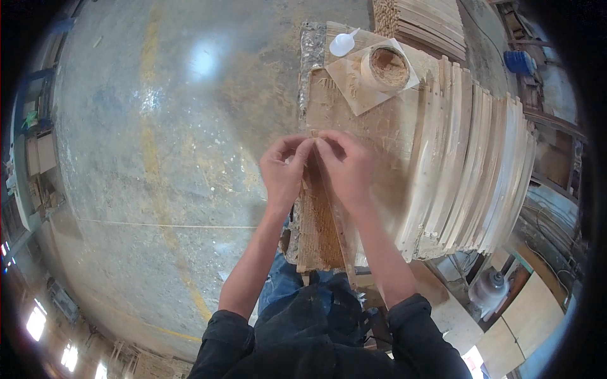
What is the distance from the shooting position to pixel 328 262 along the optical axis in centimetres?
47.7

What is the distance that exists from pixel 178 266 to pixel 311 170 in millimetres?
1677

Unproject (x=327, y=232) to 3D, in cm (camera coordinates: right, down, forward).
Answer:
(6.7, 7.6, 43.9)

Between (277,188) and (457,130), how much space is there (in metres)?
0.41

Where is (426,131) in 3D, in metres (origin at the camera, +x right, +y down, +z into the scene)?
(0.272, -0.144, 0.325)

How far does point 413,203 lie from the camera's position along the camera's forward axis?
397 mm

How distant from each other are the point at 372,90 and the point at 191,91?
41.62 inches

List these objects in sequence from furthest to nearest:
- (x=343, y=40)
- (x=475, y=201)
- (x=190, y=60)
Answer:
(x=190, y=60)
(x=475, y=201)
(x=343, y=40)

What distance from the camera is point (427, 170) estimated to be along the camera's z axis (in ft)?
1.20

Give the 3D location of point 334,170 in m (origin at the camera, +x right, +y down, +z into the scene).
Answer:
(0.058, -0.047, 0.309)

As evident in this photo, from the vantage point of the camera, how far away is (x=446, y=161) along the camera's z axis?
0.34 metres

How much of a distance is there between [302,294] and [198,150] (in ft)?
3.26

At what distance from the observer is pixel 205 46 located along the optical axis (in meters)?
0.78

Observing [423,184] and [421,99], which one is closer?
[421,99]

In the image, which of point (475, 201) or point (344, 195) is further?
point (475, 201)

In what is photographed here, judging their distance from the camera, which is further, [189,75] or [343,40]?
[189,75]

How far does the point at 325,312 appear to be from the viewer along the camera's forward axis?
1.444 ft

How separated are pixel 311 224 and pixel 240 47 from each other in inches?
41.48

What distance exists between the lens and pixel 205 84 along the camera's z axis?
87.8 cm

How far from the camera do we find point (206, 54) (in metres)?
0.80

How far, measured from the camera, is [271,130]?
1014 millimetres

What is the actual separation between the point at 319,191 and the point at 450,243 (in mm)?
404

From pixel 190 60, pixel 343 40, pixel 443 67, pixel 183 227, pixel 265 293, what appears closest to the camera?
pixel 343 40
